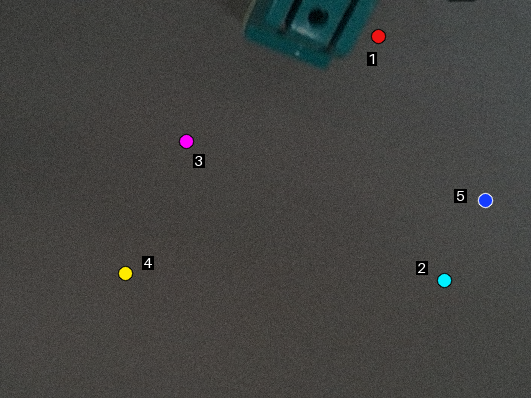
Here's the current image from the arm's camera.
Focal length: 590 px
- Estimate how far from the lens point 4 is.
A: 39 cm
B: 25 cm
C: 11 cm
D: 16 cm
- A
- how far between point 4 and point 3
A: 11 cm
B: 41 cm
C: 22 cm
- A
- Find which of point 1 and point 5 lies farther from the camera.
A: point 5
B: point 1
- A
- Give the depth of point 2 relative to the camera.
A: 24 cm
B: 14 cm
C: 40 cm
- C
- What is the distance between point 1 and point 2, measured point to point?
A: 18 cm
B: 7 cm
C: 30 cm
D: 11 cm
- A
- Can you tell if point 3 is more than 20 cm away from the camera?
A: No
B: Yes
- B
